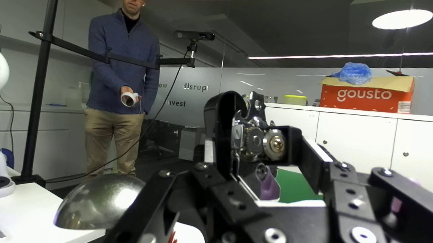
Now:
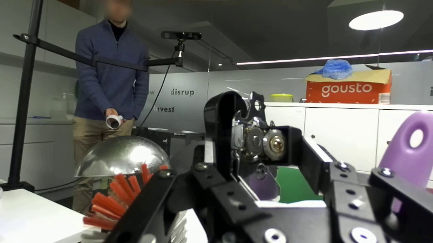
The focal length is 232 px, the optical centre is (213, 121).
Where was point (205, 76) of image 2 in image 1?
[218, 72]
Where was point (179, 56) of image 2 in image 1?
[191, 56]
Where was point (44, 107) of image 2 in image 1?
[60, 95]
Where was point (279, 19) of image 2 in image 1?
[298, 14]
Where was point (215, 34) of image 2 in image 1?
[231, 28]
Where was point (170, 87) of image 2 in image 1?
[183, 81]
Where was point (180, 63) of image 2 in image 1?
[192, 64]
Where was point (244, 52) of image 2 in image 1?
[260, 46]
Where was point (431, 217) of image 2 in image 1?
on the gripper
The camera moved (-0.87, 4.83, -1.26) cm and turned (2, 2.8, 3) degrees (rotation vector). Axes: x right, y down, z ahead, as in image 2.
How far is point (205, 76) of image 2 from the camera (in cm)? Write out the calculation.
Same point in image 1: (218, 72)
Lens distortion: small
Without the rotation = (218, 72) rotated by (-2, -2.8, -3) degrees = (204, 80)
Parallax in y = 80 - 76 = 4 px, too small to triangulate
Depth by eye ≈ 253.6 cm
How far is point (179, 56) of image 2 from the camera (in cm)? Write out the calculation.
Same point in image 1: (191, 56)
Lens distortion: small
Without the rotation = (191, 56) rotated by (-2, -2.8, -3) degrees = (177, 66)
Parallax in y = 66 - 56 = 10 px
Pixels from centre = 66 - 121 = -55 px
Depth = (focal length × move down - pixels from centre × move ahead) / parallax = (232 × 4.83 - (-55) × (-1.26)) / 10 = (1120.56 - 69.3) / 10 = 1051.26 / 10 = 105.1 cm
